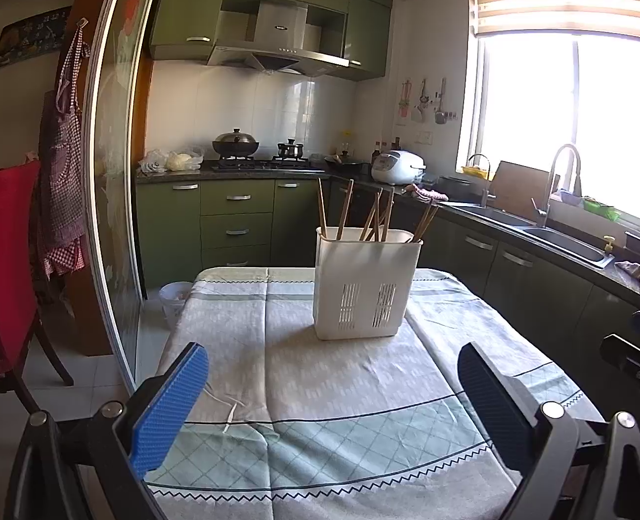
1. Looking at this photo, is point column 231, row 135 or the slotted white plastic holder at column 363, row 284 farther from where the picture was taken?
point column 231, row 135
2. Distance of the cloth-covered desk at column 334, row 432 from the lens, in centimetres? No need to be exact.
29 cm
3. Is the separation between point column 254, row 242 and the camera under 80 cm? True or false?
false
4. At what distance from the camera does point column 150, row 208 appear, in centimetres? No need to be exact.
156 cm
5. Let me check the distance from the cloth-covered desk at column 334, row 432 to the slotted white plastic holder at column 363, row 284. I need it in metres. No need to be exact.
0.20 m
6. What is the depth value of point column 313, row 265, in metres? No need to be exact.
2.23 m
